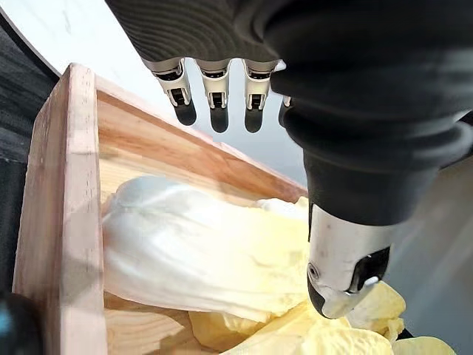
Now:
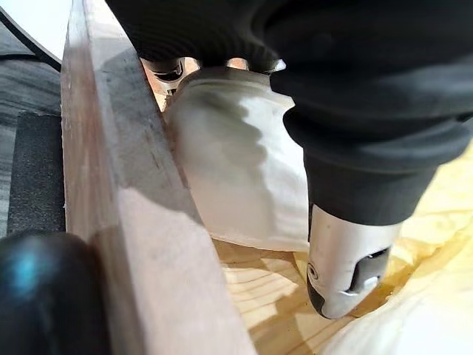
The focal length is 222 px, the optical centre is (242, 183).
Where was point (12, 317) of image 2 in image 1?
on the gripper
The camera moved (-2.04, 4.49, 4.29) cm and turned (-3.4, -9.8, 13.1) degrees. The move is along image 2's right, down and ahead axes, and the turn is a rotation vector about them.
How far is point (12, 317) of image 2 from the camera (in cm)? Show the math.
In image 1: it moves with the camera, so can't triangulate
Estimated depth ≈ 4.3 cm
